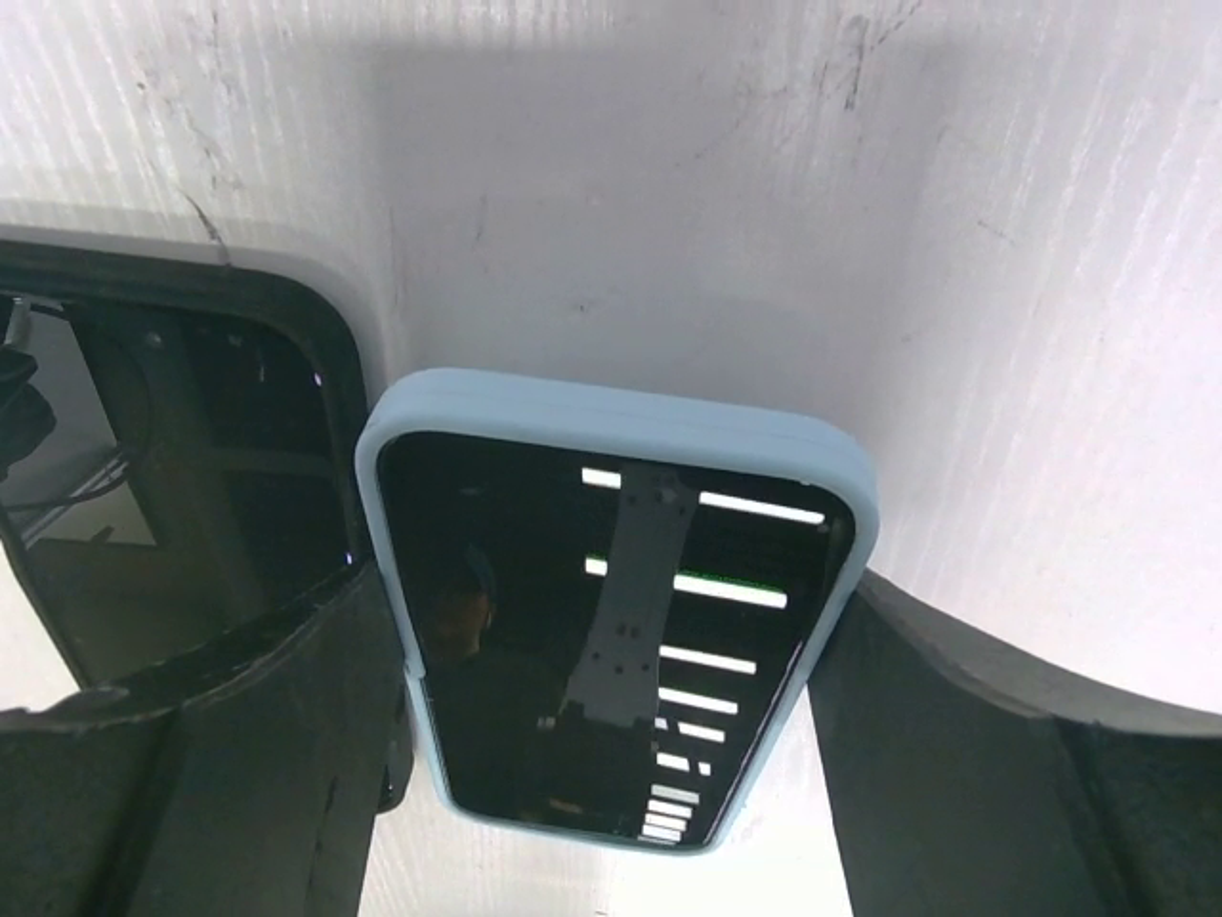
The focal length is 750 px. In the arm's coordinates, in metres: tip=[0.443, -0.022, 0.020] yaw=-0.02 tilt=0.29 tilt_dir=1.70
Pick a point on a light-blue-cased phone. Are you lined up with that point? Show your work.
Light-blue-cased phone: at (611, 610)
Going straight down, the gripper lands at: (606, 556)
Gap right in the image ≈ 0.002 m
Gap up in the image ≈ 0.008 m, ignoring height (the point only appears below the landing spot because of the viewpoint)
Image right, in the arm's axes = (cos(yaw), sin(yaw)) = (cos(-0.02), sin(-0.02)) = (1.000, -0.020)
Image up, in the arm's axes = (-sin(yaw), cos(yaw)) = (0.020, 1.000)
Move = gap right × image right + gap up × image up = 0.002 × (1.000, -0.020) + 0.008 × (0.020, 1.000) = (0.002, 0.008) m
Goal = tip + move = (0.443, -0.022) + (0.002, 0.008) = (0.445, -0.014) m
Distance to move = √(0.002² + 0.008²) = 0.008 m
Lined up (within 0.02 m)? 0.008 < 0.02, so yes
